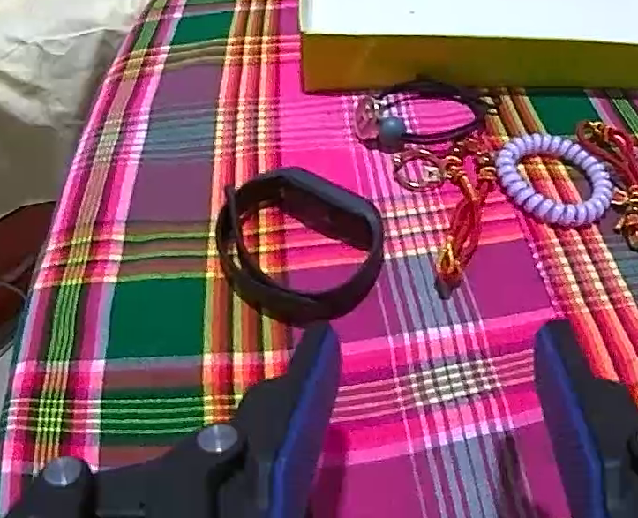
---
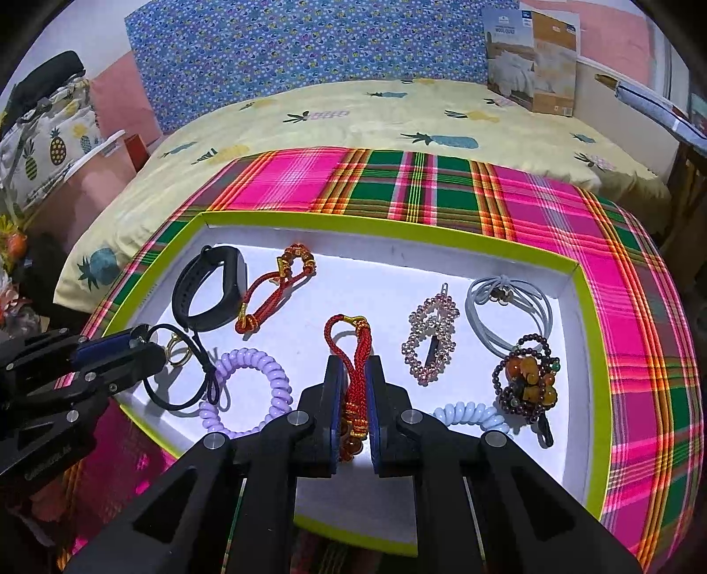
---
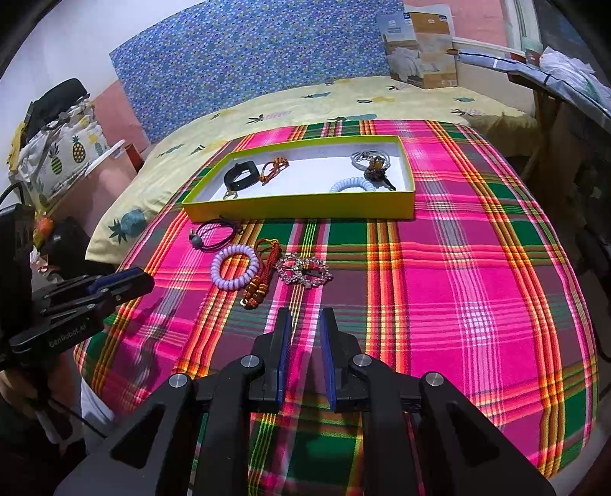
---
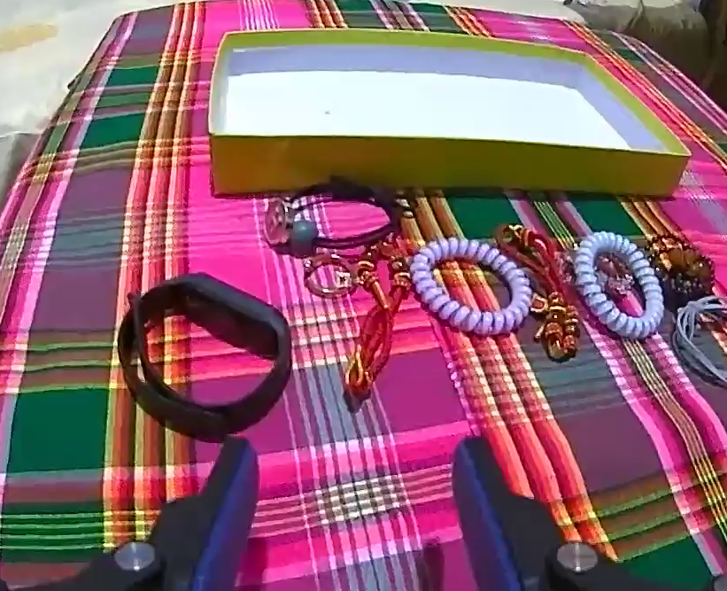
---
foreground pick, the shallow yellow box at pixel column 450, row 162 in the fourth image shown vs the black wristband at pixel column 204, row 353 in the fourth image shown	the black wristband
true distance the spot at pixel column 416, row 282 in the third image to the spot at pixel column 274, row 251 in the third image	12.6 cm
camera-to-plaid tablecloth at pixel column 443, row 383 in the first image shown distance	17.1 cm
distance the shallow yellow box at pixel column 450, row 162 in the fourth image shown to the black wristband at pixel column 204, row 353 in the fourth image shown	15.0 cm
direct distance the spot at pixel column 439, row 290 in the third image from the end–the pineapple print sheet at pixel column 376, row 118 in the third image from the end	66.2 cm
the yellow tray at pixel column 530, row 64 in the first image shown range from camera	24.6 cm
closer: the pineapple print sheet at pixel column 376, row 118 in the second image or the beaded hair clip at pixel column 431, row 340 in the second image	the beaded hair clip
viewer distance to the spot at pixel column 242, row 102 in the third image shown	125.7 cm
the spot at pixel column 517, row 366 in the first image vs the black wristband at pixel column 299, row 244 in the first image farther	the black wristband at pixel column 299, row 244 in the first image
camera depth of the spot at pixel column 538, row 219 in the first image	20.9 cm
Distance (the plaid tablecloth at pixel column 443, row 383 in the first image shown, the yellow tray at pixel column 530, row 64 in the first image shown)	17.1 cm
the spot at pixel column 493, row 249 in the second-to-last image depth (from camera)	17.3 cm
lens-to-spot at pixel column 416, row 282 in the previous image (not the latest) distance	17.2 cm
